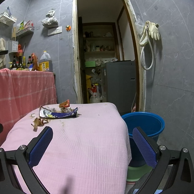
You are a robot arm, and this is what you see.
(1) Which has the lower depth value, the oil jug at (44,61) or the blue bucket at (143,123)?
[a] the oil jug [b] the blue bucket
Solution: b
(2) Depth of the spot at pixel (95,165) from the viewer?
[a] 8.7 centimetres [b] 15.3 centimetres [c] 4.9 centimetres
Solution: b
(3) The blue wrapper at (58,113) from the oil jug at (44,61), distance?
[a] 71.8 centimetres [b] 131.1 centimetres
Solution: a
(4) How much greater is the camera distance to the spot at pixel (71,58) than to the green stool at (137,172)?
[a] 25.8 centimetres [b] 49.3 centimetres
Solution: b
(5) i need the depth for the spot at pixel (97,160)
[a] 16.8 centimetres [b] 4.7 centimetres [c] 31.6 centimetres [d] 8.9 centimetres
Solution: a
